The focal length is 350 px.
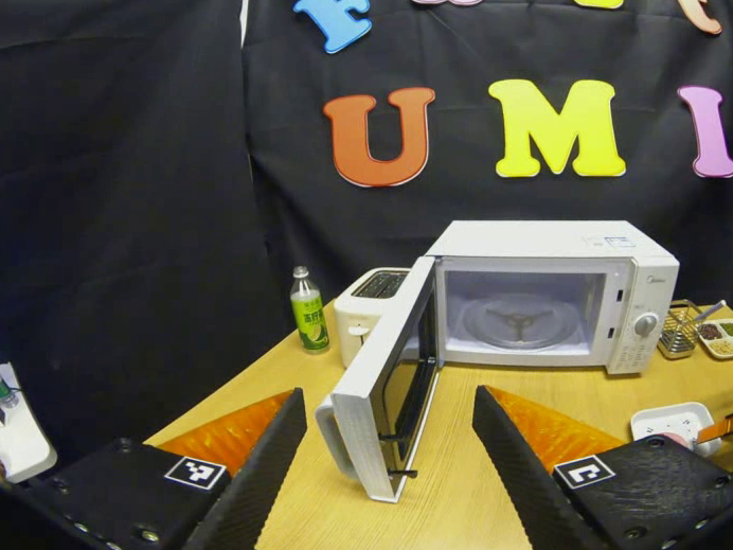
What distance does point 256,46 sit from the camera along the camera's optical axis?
2.575 ft

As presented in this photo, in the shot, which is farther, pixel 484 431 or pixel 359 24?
pixel 359 24

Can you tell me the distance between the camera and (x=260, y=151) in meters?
0.883

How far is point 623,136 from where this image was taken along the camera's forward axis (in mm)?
594

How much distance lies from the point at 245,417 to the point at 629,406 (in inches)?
21.79

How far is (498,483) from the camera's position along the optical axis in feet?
1.044

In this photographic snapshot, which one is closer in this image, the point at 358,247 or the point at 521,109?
the point at 521,109

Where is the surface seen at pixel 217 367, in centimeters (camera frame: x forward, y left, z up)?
(93.2, 45.7, -32.5)

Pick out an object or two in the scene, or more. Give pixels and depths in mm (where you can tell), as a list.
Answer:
- green bottle (308, 314): 635 mm
- wooden table (454, 506)
- white microwave (561, 288): 629 mm
- glass turntable (518, 319)
- white toaster (373, 309): 535 mm

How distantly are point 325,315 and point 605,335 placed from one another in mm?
618

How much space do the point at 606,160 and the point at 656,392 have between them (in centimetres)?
62.5

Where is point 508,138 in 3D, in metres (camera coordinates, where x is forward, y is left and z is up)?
(0.710, -0.345, 0.377)

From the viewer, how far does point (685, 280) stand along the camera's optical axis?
619 millimetres

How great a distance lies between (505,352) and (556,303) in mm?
193

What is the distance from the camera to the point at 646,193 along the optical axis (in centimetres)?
60.8

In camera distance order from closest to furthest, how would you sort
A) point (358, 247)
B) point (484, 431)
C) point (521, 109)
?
point (484, 431) → point (521, 109) → point (358, 247)

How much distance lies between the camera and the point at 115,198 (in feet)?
2.115

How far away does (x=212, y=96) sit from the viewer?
0.745 meters
